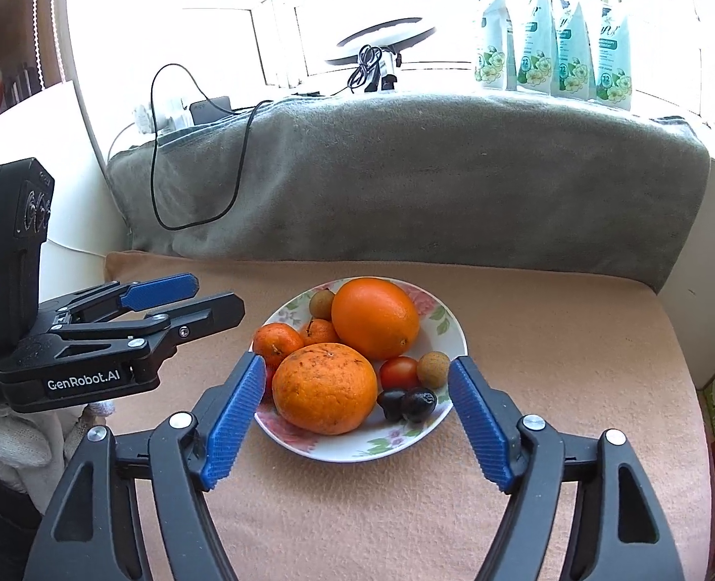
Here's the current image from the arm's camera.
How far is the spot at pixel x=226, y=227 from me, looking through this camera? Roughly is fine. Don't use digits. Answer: Three hundred fifty-six millimetres.
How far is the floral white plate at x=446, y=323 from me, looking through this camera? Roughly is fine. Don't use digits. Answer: Two hundred fifty-two millimetres.
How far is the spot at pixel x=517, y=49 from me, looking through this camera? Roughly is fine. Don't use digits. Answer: Two hundred eighty-five millimetres.
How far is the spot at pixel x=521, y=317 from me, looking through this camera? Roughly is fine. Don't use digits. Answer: Two hundred sixty-six millimetres.
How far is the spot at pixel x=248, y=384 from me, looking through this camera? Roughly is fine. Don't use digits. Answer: One hundred one millimetres.
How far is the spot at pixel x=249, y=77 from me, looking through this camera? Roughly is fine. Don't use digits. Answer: Seven hundred ninety-six millimetres.
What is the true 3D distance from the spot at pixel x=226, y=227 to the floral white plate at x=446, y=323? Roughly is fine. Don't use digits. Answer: Two hundred seventy-eight millimetres.
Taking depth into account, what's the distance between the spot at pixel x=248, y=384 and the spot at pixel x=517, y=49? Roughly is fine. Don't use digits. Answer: Four hundred seventy-eight millimetres.
